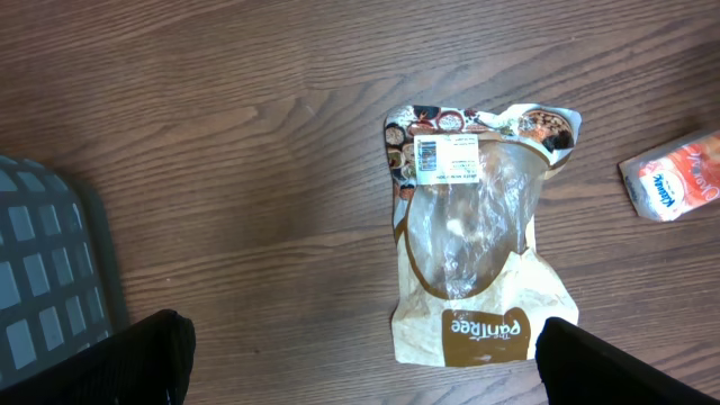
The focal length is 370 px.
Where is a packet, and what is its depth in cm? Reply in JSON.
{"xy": [474, 159], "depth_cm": 27.8}
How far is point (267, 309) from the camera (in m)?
0.332
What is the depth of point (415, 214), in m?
0.304
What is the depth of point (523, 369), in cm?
33.2
